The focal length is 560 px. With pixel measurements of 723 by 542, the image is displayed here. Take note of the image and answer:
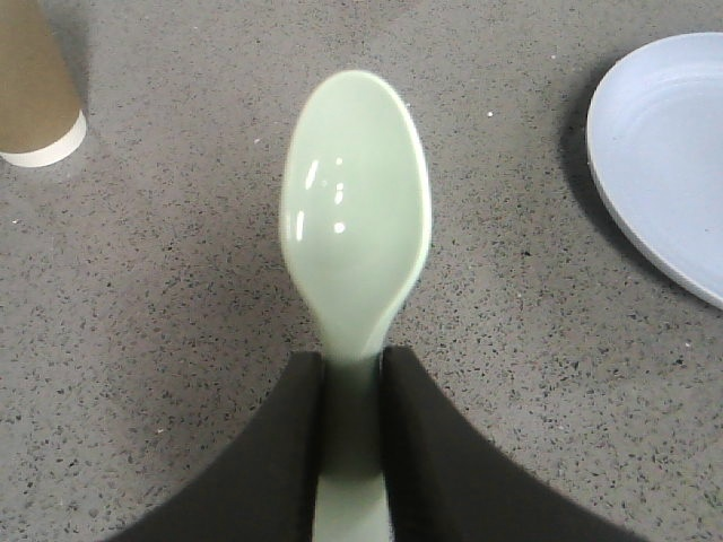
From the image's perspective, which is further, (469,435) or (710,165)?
(710,165)

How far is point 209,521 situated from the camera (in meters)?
0.062

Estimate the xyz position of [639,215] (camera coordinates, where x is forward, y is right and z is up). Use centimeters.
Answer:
(32.8, 17.3, 2.0)

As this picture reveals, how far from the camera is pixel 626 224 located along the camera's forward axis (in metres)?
0.311

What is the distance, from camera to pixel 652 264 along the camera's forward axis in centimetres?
32.4

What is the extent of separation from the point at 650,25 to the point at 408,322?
12.47 inches

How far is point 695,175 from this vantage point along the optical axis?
34.8 centimetres

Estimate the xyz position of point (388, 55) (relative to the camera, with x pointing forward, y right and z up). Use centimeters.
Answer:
(41.6, 3.3, 14.4)

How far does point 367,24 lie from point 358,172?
0.345 metres

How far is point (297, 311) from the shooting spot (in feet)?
1.017

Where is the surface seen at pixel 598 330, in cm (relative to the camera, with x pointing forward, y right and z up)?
(30.4, 13.7, -4.4)

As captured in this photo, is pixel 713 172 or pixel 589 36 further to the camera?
pixel 589 36

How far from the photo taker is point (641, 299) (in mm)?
313

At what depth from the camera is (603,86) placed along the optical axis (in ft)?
1.171

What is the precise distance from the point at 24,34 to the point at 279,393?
0.284 m

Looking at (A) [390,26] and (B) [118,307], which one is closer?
(B) [118,307]

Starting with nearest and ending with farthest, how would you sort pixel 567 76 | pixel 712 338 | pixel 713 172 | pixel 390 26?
pixel 712 338, pixel 713 172, pixel 567 76, pixel 390 26

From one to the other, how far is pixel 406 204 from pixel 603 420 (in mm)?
215

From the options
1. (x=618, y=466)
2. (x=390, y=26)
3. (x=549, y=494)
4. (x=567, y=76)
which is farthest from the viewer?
(x=390, y=26)

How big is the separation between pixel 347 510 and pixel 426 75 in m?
0.349

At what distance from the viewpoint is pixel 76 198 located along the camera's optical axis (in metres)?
0.353

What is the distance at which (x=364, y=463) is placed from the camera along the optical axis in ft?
0.357

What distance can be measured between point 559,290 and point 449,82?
0.564ft
